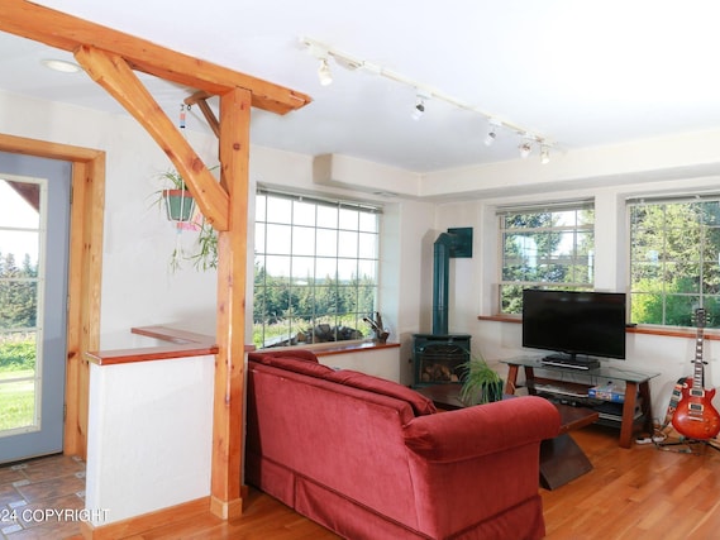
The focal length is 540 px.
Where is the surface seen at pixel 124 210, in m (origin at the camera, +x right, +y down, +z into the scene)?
(-1.59, -0.40, 3.73)

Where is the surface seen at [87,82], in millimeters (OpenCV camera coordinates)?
(-1548, -1067, 3150)

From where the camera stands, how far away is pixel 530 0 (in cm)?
207

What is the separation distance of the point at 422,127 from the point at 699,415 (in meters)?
2.87

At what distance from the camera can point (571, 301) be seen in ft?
15.3

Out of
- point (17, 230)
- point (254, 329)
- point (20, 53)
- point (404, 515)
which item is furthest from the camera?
point (254, 329)

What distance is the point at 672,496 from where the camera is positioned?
10.4 ft

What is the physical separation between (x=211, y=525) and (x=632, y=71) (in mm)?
3131

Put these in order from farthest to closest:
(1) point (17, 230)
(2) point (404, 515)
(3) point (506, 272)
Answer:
(3) point (506, 272) → (1) point (17, 230) → (2) point (404, 515)

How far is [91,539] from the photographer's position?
2541mm

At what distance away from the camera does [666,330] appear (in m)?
4.51

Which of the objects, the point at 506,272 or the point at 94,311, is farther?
the point at 506,272

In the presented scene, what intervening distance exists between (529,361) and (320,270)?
211 cm

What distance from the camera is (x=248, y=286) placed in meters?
4.45

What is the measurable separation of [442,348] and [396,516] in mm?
3165

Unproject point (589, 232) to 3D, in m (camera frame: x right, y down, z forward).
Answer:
(2.17, -0.36, 5.11)

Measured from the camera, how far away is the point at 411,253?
5.83m

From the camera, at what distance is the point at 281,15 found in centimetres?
227

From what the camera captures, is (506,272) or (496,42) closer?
(496,42)

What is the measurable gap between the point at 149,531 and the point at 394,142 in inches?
121

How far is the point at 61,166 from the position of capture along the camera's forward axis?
3693 millimetres

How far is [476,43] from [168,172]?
2.40 metres

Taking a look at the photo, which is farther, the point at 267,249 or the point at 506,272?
the point at 506,272
